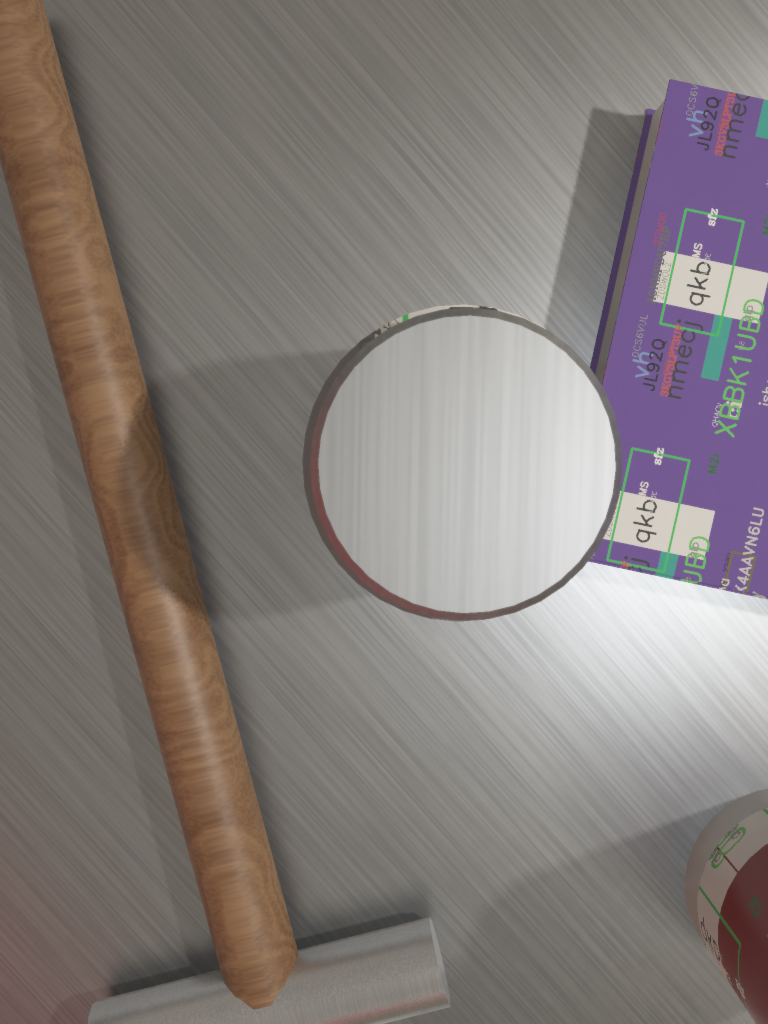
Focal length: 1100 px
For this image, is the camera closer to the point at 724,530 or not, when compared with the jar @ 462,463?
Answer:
no
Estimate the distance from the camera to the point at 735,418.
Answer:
323 mm
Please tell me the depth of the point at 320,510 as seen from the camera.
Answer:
245 mm
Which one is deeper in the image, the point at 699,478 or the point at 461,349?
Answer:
the point at 699,478
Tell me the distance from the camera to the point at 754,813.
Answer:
343 mm
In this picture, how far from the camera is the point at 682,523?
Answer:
325 mm
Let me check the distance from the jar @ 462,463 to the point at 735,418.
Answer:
118 mm
